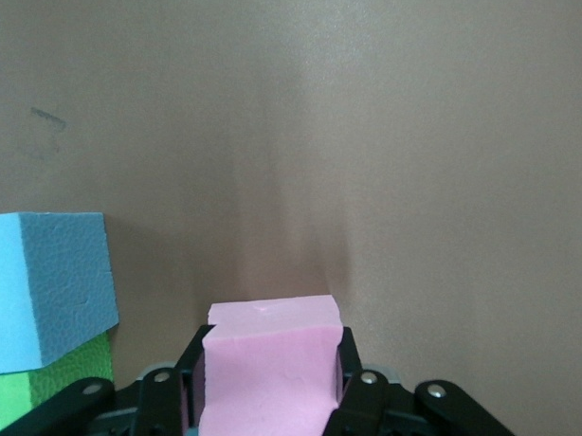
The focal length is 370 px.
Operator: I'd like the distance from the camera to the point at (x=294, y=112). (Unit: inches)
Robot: 7.6 in
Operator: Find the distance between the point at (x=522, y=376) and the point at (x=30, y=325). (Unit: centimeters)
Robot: 23.2 cm
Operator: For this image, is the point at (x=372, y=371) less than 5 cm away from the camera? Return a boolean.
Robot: False
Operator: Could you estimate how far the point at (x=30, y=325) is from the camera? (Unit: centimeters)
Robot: 13.6 cm
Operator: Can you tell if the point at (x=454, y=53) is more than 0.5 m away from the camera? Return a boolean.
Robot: False
